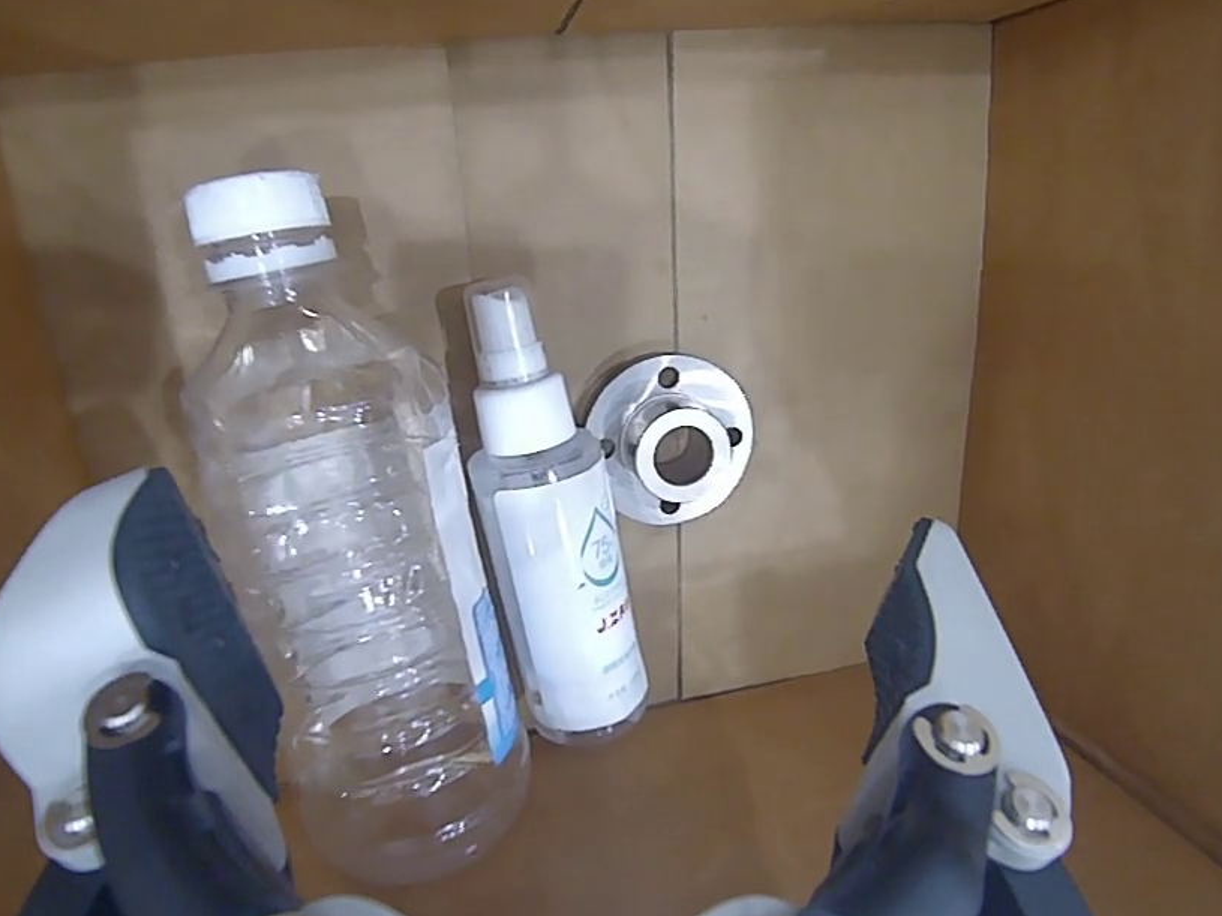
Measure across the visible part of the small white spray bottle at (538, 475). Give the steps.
Actual size ~ 14.5 cm
Edge pixels: (493, 281), (600, 739)
Size in the image = sqrt((600 - 493)**2 + (739 - 281)**2) = 470 px
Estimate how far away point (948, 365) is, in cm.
25.0
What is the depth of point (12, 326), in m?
0.178
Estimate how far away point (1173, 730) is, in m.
0.193
